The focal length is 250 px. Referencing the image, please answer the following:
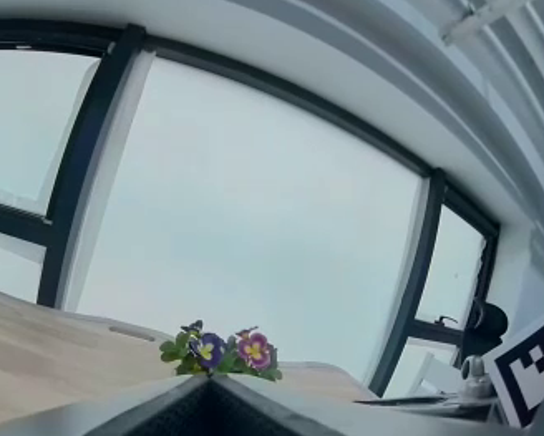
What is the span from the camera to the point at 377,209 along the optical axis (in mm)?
1286

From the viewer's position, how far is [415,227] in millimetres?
1380

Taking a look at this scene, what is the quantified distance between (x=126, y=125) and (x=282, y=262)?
2.797 feet

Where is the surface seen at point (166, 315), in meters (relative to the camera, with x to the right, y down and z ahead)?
(-0.405, 0.387, 0.872)

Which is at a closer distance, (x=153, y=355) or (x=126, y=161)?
(x=153, y=355)

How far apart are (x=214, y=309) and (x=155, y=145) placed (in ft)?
2.317

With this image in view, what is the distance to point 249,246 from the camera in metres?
1.017

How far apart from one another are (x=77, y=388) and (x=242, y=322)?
2.586 ft

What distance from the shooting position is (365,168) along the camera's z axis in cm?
127.0

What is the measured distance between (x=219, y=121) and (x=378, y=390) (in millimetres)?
1548

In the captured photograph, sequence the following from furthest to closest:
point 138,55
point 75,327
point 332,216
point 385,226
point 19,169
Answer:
1. point 385,226
2. point 332,216
3. point 138,55
4. point 19,169
5. point 75,327

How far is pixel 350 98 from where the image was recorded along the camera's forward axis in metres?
1.083

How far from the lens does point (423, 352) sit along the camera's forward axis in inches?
55.71

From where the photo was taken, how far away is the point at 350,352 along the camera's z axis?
47.69 inches

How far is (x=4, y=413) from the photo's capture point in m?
0.128

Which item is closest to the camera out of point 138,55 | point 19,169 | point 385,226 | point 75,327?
point 75,327

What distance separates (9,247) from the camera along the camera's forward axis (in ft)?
1.980

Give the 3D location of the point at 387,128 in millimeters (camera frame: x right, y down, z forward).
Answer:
(566, -434, 1216)

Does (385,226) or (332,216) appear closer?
(332,216)

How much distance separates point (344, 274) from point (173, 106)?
1.054m

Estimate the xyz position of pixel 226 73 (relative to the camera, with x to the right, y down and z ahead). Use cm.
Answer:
(-16.6, -62.2, 100.9)

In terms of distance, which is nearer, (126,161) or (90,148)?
(90,148)

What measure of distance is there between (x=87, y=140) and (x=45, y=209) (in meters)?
0.321
